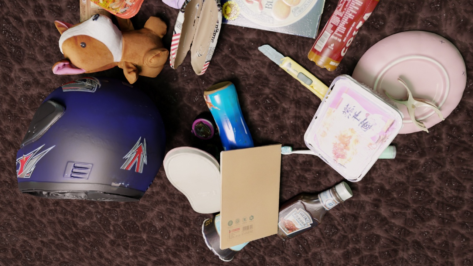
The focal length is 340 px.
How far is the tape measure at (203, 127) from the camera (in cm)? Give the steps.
Edge pixels: (204, 111), (203, 139)
Actual size across the line of sight ~ 6.1 cm
Size in the image = sqrt((204 - 203)**2 + (139 - 111)**2) = 28 px
Distance = focal length * actual size / size in the image = 340 * 6.1 / 28 = 74.1 cm
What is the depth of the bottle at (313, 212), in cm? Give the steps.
Edge pixels: (278, 225), (351, 190)
Actual size across the line of sight ~ 18.1 cm
Size in the image = sqrt((351 - 278)**2 + (225 - 190)**2) = 81 px
Distance = focal length * actual size / size in the image = 340 * 18.1 / 81 = 76.0 cm
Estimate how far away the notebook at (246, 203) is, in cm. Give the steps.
Edge pixels: (250, 147), (250, 241)
Actual size across the line of sight ~ 19.5 cm
Size in the image = 241 - 147 = 94 px
Distance = focal length * actual size / size in the image = 340 * 19.5 / 94 = 70.5 cm
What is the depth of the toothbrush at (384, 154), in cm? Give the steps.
Edge pixels: (281, 151), (396, 151)
Actual size across the line of sight ~ 23.5 cm
Size in the image = 396 - 281 = 115 px
Distance = focal length * actual size / size in the image = 340 * 23.5 / 115 = 69.5 cm
